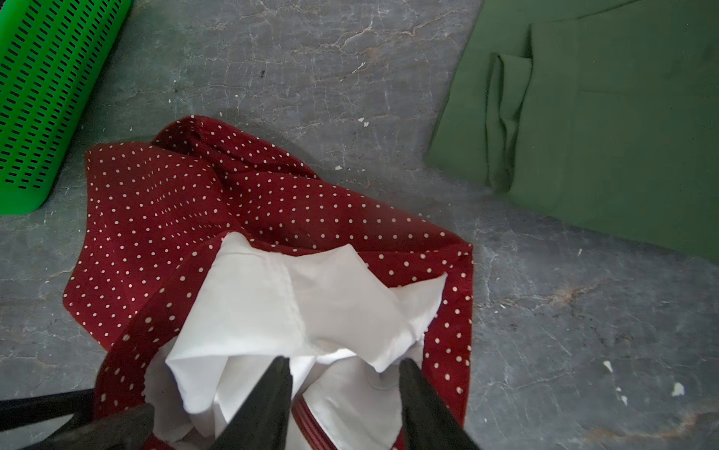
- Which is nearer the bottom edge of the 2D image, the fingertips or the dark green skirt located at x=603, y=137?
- the fingertips
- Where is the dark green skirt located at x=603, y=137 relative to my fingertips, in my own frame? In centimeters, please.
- right 21.0 cm, up 5.6 cm and forward 15.4 cm
